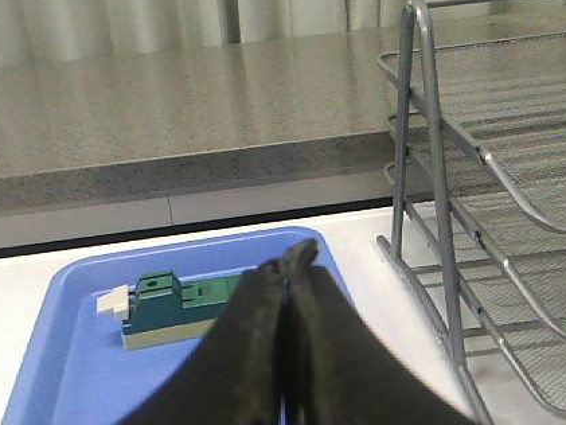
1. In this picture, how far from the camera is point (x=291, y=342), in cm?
10.7 cm
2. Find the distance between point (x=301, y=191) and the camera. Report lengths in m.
0.756 m
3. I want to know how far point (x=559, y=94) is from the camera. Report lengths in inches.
23.2 in
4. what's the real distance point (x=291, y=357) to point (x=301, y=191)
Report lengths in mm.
652 mm
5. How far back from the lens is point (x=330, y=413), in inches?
2.9 in
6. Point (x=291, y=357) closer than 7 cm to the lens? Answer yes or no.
no
